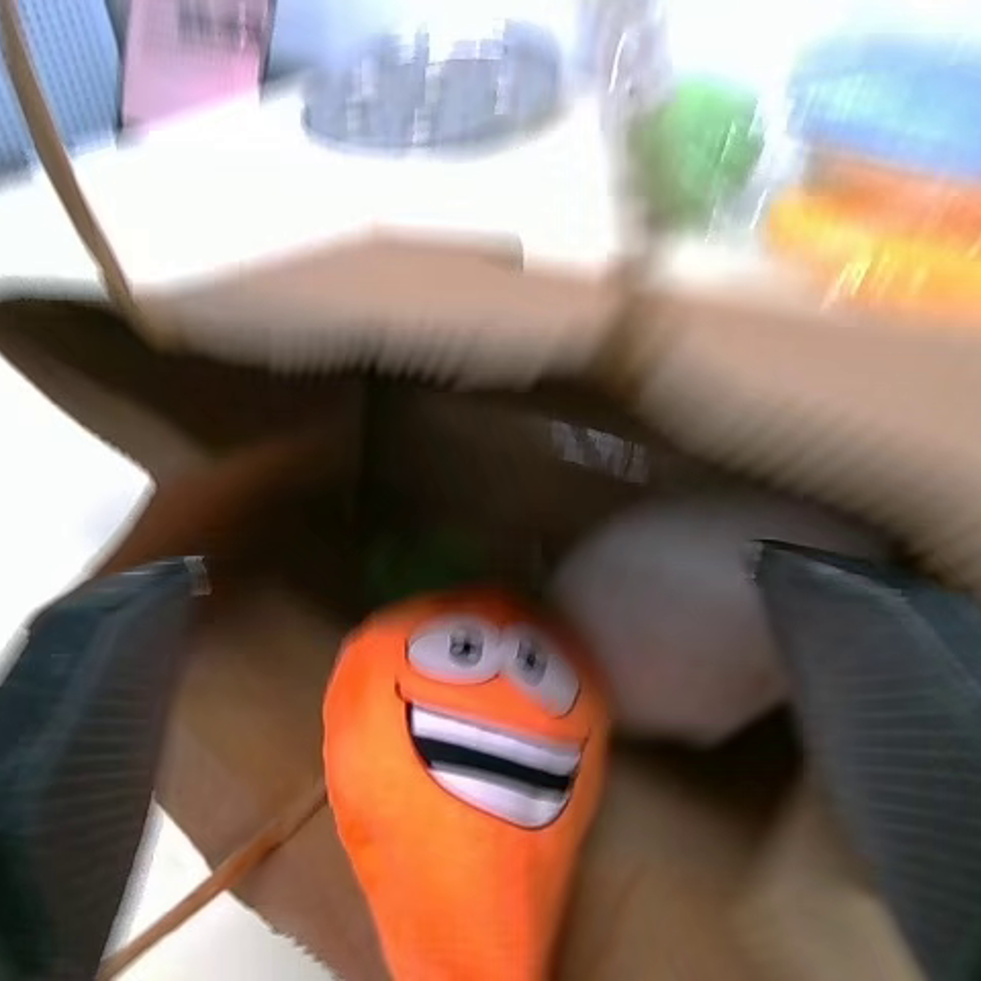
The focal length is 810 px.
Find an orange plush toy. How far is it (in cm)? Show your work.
Location: (466, 724)
Opposite edges: (328, 785), (601, 785)
Apparent size = 601 - 328 = 273 px
Real size ≈ 5.2 cm
Depth = focal length * real size / apparent size = 810 * 5.2 / 273 = 15.4 cm
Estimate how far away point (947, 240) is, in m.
0.370
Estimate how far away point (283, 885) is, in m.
0.149
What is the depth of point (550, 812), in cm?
14.1
